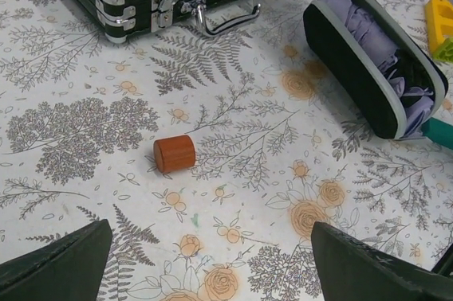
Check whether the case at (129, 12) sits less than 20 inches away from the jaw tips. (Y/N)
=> Y.
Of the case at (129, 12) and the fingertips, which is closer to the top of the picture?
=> The case at (129, 12).
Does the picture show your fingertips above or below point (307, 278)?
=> Above.
